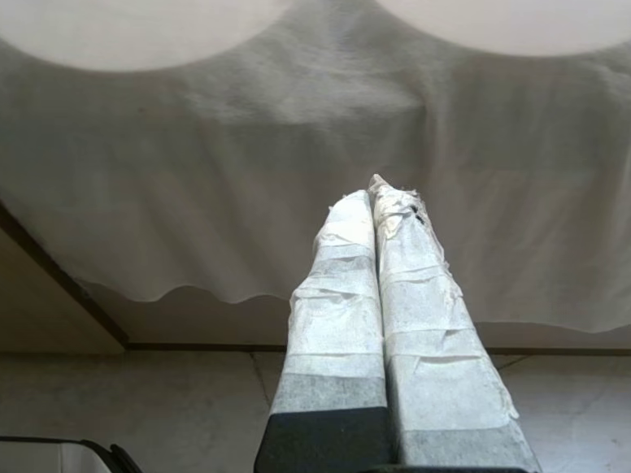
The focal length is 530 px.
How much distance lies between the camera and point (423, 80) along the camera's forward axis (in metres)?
0.315

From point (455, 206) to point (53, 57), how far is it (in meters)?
0.277

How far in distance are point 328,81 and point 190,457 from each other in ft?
1.642

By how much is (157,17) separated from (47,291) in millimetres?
302

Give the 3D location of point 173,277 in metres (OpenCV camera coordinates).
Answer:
(-0.130, 0.038, 0.480)

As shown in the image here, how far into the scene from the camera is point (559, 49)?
0.302 meters

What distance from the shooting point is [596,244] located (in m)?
0.391

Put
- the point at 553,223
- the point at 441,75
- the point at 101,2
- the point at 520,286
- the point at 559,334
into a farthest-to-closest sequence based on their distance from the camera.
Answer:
the point at 559,334 → the point at 520,286 → the point at 553,223 → the point at 101,2 → the point at 441,75

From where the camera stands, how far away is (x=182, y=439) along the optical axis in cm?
64.8

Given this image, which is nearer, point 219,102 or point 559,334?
point 219,102

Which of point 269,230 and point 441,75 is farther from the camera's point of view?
point 269,230

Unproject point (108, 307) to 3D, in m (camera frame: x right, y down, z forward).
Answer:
(-0.227, 0.078, 0.576)

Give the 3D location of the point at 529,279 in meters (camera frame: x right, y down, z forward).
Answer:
(0.186, 0.038, 0.447)

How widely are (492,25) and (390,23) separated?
62mm

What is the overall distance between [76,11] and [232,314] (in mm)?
346

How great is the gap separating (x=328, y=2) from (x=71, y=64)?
167 mm

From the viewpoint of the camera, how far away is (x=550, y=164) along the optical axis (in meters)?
0.341

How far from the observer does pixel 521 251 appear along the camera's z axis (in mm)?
412

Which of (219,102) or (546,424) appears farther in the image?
(546,424)

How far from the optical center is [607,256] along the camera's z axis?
39.9cm

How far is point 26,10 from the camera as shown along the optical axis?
337 mm

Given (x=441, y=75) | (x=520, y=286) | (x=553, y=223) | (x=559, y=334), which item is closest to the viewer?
(x=441, y=75)

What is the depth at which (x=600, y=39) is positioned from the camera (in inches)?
12.00
